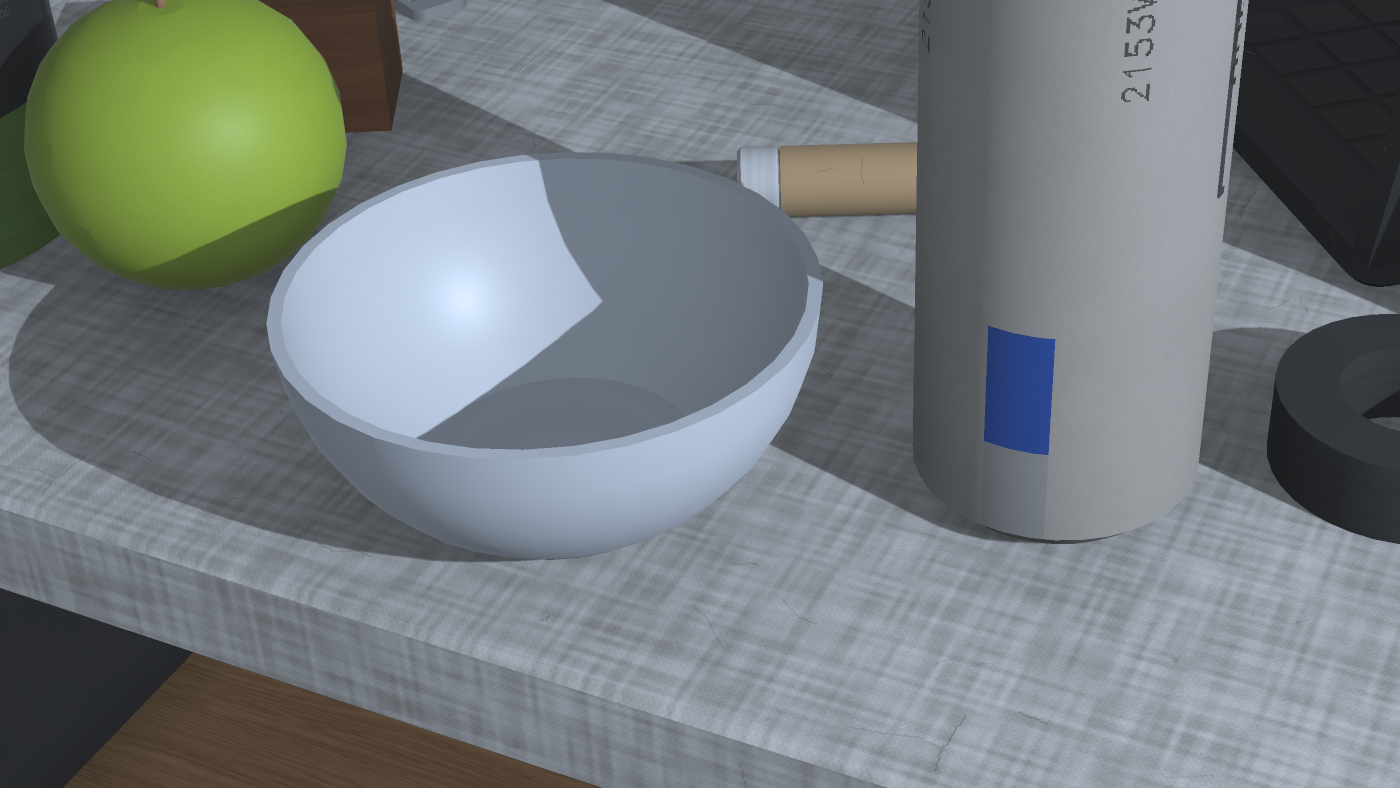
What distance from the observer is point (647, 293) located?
526 millimetres

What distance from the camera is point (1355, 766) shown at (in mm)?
423

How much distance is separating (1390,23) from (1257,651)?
25.9 cm

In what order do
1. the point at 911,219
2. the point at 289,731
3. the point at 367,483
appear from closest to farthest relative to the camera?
1. the point at 367,483
2. the point at 911,219
3. the point at 289,731

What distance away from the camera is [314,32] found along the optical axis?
2.034 ft

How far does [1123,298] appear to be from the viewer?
17.18 inches

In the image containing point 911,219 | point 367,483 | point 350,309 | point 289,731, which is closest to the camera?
point 367,483

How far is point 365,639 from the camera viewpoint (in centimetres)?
47.4

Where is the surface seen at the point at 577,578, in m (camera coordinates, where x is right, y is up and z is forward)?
(-0.026, -0.039, 0.477)

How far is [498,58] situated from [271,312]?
21.7 cm

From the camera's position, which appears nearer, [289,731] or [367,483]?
[367,483]

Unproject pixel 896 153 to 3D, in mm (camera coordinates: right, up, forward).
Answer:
(50, 62, 580)

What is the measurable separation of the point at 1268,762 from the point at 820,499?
0.116 meters

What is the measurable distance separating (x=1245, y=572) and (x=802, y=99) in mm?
227

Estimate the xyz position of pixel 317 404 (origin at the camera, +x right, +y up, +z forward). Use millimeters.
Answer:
(-75, -2, 446)

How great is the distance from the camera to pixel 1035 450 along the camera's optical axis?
0.459 m

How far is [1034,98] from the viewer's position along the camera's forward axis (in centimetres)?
41.3

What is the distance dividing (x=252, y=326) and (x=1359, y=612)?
0.272 metres

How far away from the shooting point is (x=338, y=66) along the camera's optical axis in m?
0.626

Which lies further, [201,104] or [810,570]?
[201,104]

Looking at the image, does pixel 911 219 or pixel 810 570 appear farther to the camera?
pixel 911 219

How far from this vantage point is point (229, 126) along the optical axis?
1.741 feet

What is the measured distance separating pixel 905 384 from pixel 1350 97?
0.542 ft
